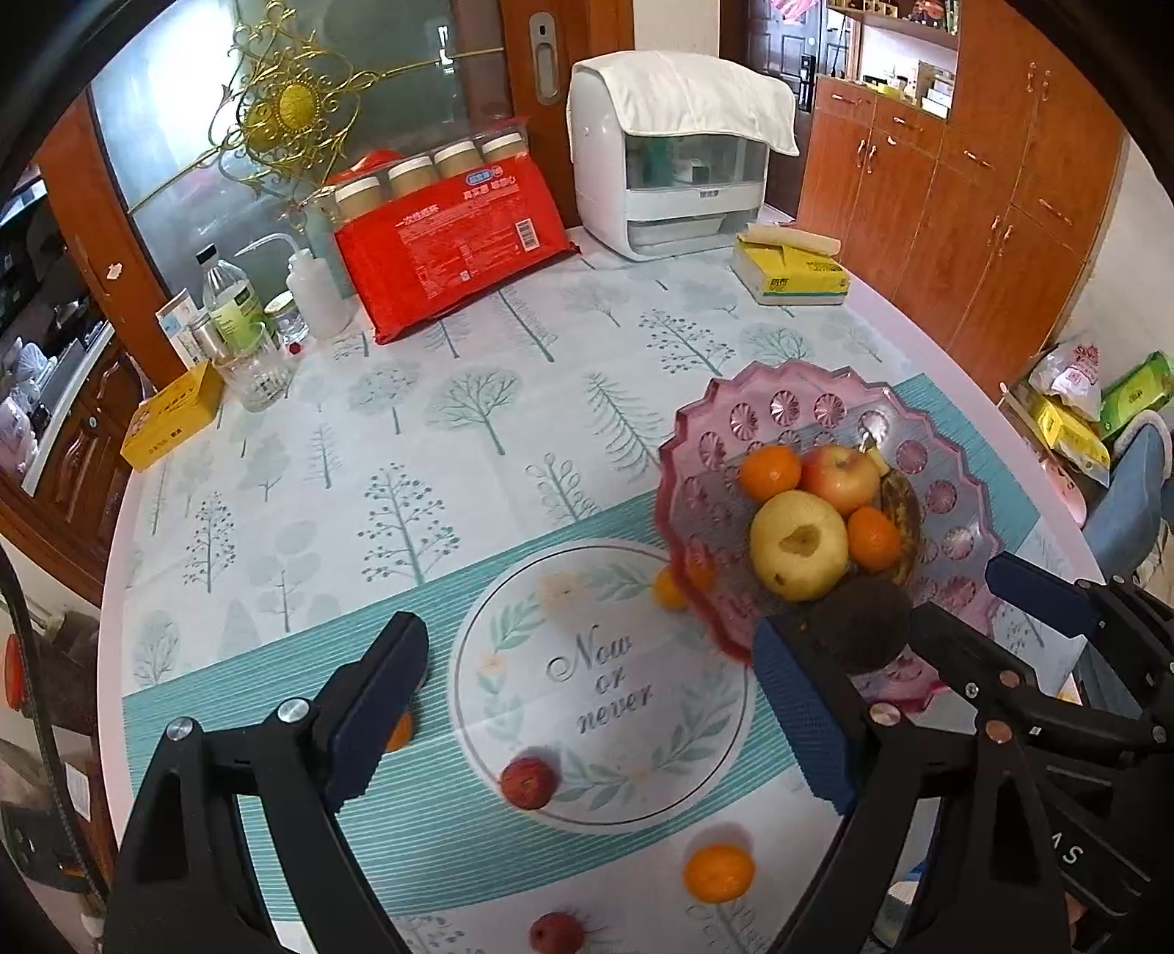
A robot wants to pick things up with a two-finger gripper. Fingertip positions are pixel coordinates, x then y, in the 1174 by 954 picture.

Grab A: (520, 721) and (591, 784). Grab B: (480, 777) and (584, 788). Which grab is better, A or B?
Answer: B

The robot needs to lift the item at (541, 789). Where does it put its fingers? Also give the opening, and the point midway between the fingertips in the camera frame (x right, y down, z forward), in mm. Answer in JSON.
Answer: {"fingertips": [[517, 743], [547, 823]], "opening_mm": 55, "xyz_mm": [-32, 173, 234]}

